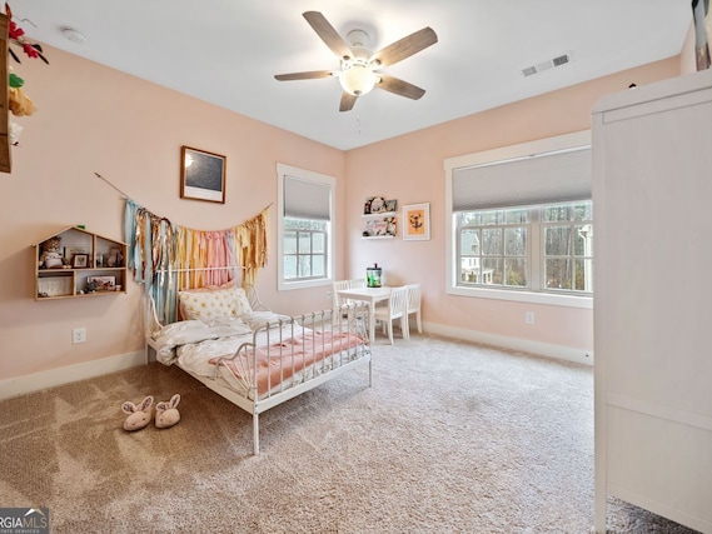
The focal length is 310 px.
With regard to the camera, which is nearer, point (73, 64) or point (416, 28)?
point (416, 28)

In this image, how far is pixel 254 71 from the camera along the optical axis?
9.55ft

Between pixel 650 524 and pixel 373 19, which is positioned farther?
pixel 373 19

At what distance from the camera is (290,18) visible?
2222 mm

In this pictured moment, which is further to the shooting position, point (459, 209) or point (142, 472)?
point (459, 209)

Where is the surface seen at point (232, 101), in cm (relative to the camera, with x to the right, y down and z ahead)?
(-137, -185, 351)

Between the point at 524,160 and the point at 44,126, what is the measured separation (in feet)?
14.8

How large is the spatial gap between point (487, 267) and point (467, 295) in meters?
0.45

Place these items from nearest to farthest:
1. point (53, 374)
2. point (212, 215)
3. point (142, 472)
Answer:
point (142, 472)
point (53, 374)
point (212, 215)

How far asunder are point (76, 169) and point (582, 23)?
4.24m

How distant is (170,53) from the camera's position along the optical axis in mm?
2674

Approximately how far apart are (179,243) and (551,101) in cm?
424

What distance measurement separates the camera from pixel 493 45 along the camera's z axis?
2435mm

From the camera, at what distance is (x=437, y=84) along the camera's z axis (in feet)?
9.97

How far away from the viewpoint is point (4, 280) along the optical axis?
2509 millimetres

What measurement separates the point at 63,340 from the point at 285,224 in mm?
2554

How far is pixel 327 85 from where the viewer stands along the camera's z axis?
3.11 m

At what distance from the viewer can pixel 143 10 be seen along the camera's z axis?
221 cm

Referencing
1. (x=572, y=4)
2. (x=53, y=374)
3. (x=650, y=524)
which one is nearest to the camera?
(x=650, y=524)

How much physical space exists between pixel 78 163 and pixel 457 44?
3358mm

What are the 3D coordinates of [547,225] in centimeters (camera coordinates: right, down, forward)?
(215, -46, 332)

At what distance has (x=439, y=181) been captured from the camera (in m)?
4.09

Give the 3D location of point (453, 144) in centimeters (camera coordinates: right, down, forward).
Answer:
(128, -160, 393)
